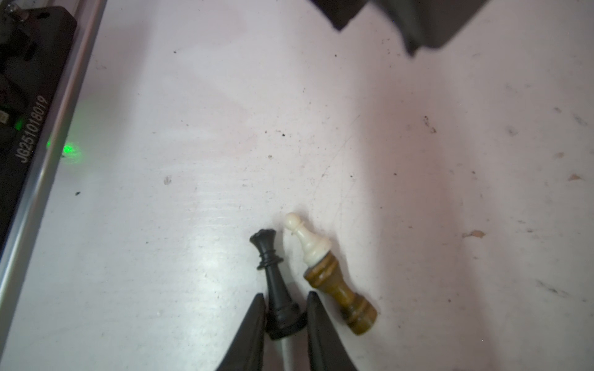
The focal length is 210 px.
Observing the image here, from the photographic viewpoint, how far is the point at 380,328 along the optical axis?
0.09 m

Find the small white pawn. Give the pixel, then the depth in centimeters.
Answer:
[308,240], 9.9 centimeters

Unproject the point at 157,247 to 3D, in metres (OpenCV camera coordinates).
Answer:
(-0.069, 0.031, 0.111)

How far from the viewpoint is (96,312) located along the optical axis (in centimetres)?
10.3

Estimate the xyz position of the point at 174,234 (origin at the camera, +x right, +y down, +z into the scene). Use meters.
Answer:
(-0.061, 0.025, 0.113)

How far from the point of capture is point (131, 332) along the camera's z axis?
0.327 ft

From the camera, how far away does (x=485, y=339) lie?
0.09m

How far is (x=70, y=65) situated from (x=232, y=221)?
6.88 inches

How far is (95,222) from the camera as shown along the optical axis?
11.8 cm

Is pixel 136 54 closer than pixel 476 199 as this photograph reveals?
No

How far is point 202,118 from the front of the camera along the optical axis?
0.14 meters

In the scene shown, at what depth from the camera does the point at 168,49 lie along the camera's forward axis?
15.6 cm

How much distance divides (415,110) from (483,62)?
60 mm

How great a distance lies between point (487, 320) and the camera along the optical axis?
3.64 inches

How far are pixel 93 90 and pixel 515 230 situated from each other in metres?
0.27

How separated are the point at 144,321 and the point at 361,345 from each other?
0.338 feet

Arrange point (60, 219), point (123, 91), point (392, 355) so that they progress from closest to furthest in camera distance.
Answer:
1. point (392, 355)
2. point (60, 219)
3. point (123, 91)

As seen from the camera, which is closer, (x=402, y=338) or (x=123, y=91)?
(x=402, y=338)
